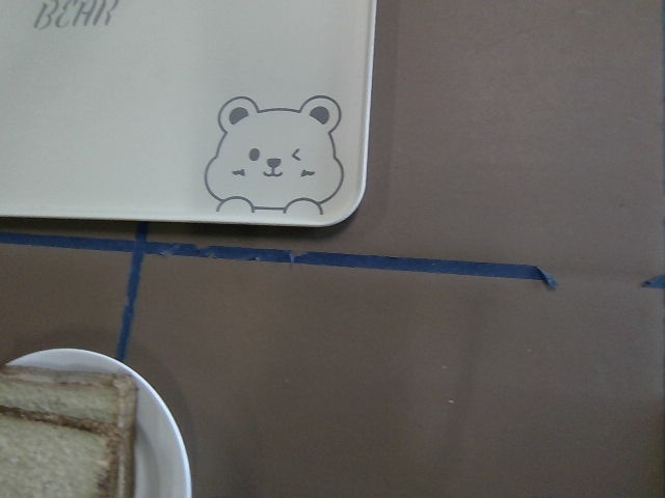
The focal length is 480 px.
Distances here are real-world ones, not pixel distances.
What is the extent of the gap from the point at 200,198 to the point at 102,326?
0.422 feet

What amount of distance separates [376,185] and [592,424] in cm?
22.0

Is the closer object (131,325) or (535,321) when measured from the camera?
(535,321)

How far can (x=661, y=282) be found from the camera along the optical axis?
32.1cm

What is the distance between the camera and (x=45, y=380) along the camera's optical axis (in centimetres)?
32.7

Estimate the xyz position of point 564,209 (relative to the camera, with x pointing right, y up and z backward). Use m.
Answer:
(0.165, 0.027, -0.342)

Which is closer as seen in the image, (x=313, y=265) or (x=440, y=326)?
(x=440, y=326)

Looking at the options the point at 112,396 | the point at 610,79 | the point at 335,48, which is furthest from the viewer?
the point at 335,48

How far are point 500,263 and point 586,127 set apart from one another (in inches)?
4.69

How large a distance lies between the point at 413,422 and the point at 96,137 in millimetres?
355

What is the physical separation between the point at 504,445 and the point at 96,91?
443mm

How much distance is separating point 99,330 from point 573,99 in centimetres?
40.7

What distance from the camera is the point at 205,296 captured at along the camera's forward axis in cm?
37.3

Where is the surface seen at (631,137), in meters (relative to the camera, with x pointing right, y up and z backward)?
(0.214, 0.079, -0.342)

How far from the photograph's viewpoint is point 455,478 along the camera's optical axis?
1.043ft

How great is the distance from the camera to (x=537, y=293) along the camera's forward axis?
0.33m

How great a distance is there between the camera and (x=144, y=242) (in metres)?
0.39

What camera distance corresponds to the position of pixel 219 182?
0.39 metres

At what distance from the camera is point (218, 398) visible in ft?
1.16

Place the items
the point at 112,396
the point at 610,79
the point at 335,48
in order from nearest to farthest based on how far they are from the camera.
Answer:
1. the point at 112,396
2. the point at 610,79
3. the point at 335,48

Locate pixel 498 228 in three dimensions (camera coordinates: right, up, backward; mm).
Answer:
(120, 13, -347)

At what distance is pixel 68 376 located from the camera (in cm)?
33.2

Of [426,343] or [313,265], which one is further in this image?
[313,265]
